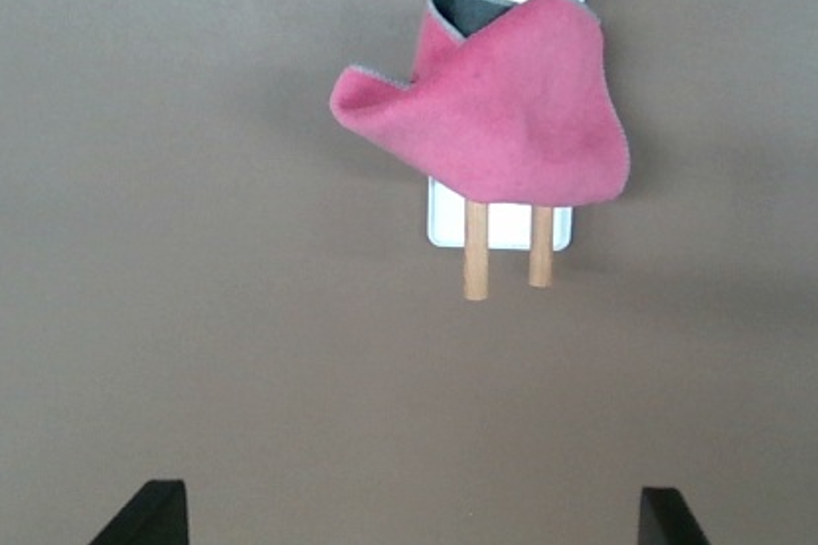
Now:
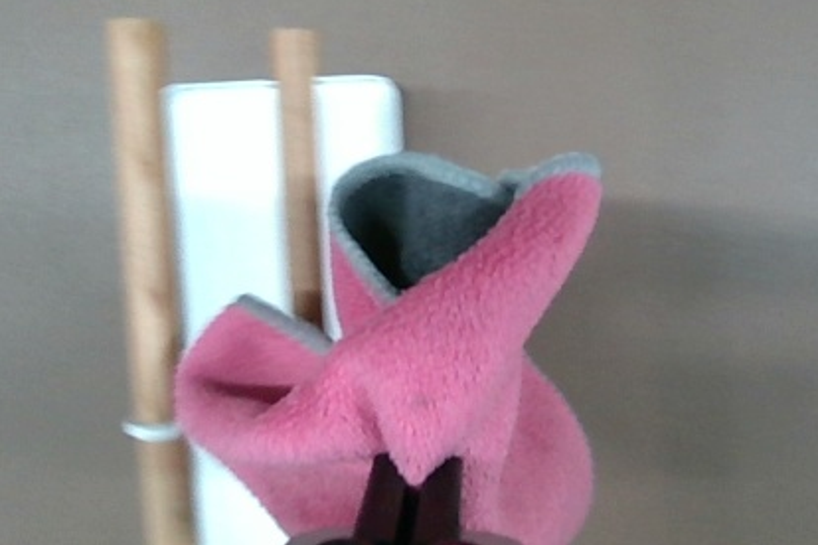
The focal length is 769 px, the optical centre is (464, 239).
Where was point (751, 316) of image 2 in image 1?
[803, 89]
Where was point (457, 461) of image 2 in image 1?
moved
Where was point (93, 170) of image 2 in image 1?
out of view
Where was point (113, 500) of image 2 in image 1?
[382, 174]
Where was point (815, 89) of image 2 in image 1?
out of view
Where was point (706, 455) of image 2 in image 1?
[759, 177]
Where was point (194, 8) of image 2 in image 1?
out of view
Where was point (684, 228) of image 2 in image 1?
[766, 25]
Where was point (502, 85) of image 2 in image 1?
out of view
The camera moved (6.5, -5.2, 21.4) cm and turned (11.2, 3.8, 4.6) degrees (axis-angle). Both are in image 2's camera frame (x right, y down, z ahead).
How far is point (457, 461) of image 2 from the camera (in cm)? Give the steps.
Match in image 1: it moved, so can't triangulate
Depth by eye ~ 15.7 cm
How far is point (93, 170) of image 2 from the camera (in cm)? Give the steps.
Match in image 1: out of view, so can't triangulate
Depth by eye ~ 34.9 cm
